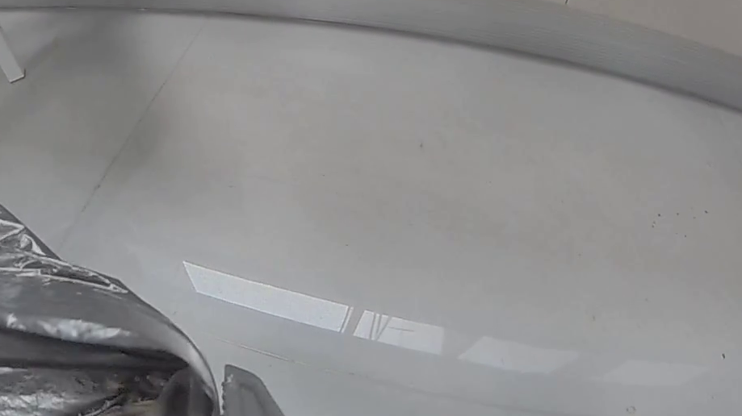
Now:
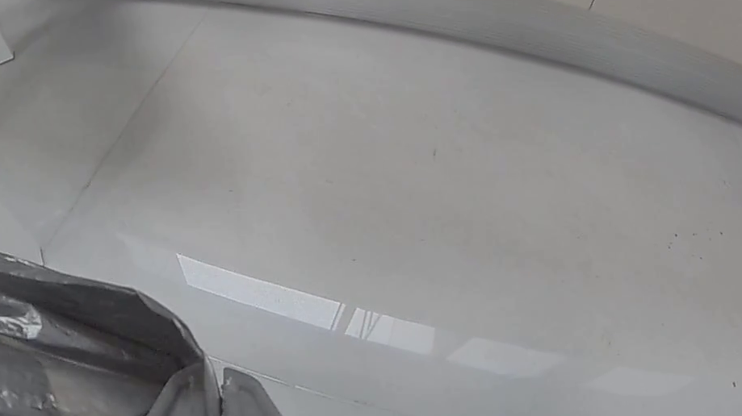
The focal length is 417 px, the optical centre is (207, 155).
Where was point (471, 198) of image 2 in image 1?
[459, 188]
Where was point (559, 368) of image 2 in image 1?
[548, 344]
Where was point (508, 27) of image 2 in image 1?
[493, 26]
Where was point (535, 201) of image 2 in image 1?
[521, 189]
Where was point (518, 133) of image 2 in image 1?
[504, 126]
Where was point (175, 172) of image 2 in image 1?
[179, 173]
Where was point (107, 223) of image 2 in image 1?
[117, 222]
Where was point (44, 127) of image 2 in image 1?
[55, 136]
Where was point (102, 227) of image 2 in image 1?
[111, 226]
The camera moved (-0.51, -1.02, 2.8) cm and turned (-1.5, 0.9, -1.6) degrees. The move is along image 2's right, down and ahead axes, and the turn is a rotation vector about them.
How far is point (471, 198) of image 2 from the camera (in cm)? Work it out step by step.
Same point in image 1: (459, 188)
Lens distortion: too large to triangulate
Depth ~ 34.5 cm
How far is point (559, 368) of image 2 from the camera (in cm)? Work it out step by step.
Same point in image 1: (548, 344)
Lens distortion: too large to triangulate
Depth ~ 23.6 cm
